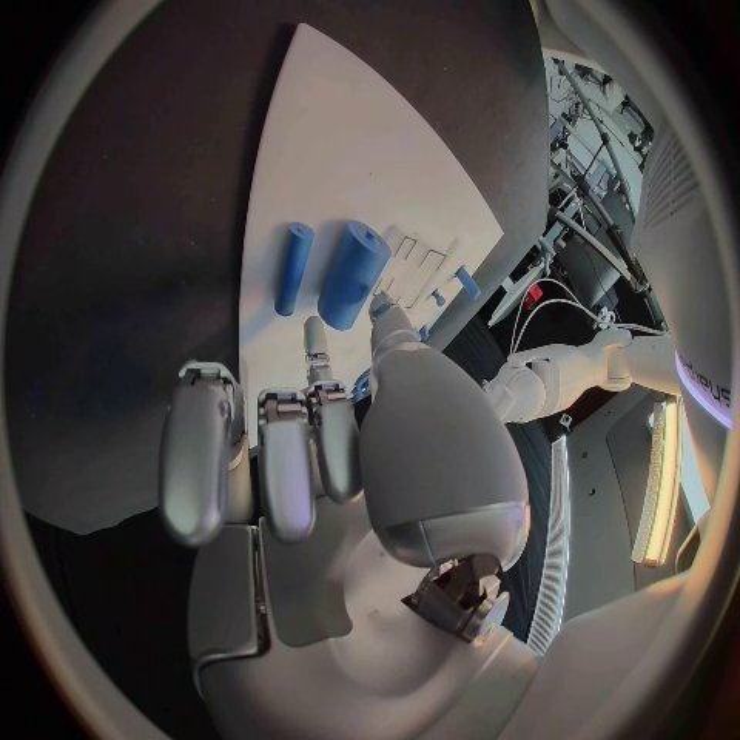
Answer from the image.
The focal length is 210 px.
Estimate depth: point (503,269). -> approx. 47.6cm
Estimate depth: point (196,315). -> approx. 10.1cm
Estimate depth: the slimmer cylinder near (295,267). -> approx. 10.7cm
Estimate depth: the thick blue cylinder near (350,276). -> approx. 12.7cm
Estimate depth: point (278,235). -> approx. 10.1cm
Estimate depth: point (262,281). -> approx. 11.7cm
